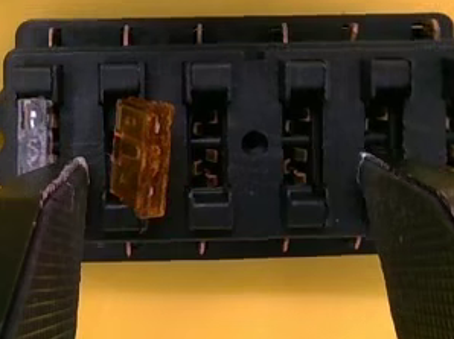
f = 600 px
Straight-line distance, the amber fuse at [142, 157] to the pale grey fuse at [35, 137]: 1.9cm.
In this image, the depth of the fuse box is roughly 10.4cm.
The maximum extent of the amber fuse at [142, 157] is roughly 1.9cm.
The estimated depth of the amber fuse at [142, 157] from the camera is 9.9cm.
